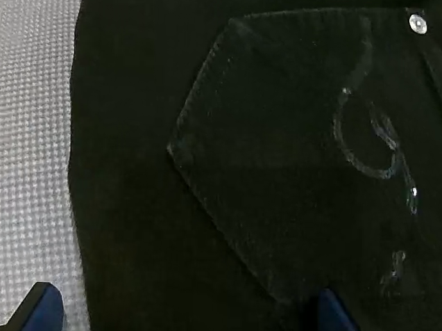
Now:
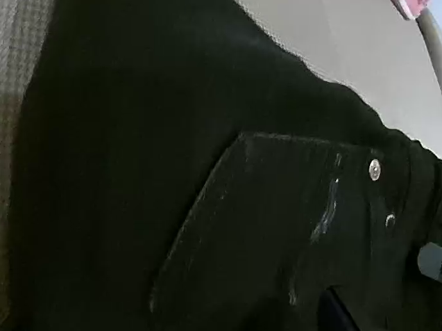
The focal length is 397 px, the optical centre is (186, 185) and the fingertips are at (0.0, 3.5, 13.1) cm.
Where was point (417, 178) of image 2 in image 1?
out of view
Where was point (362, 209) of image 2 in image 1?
[416, 64]
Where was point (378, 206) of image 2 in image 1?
[436, 58]
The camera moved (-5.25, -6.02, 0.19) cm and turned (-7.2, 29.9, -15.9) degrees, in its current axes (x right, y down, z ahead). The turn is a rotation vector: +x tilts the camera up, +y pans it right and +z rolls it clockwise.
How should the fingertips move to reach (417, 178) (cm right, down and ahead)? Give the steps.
Match in image 1: out of view, so can't triangulate
Depth ≈ 19.2 cm
Right of the camera ≈ 12.7 cm
Down from the camera ≈ -0.4 cm
Offset = (right, down, depth) - fingertips = (12.7, -0.4, 19.2) - (0.0, 3.5, 13.1) = (12.7, -3.9, 6.1) cm
Is that point where the fingertips would close? no
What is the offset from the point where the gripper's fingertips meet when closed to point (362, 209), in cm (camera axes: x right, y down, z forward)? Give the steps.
Match in image 1: (416, 64)
Lens distortion: too large to triangulate
Depth ≈ 16.5 cm
Right of the camera ≈ 7.9 cm
Down from the camera ≈ 1.1 cm
Offset = (right, down, depth) - fingertips = (7.9, 1.1, 16.5) - (0.0, 3.5, 13.1) = (7.9, -2.4, 3.4) cm
Is that point where the fingertips would close? no
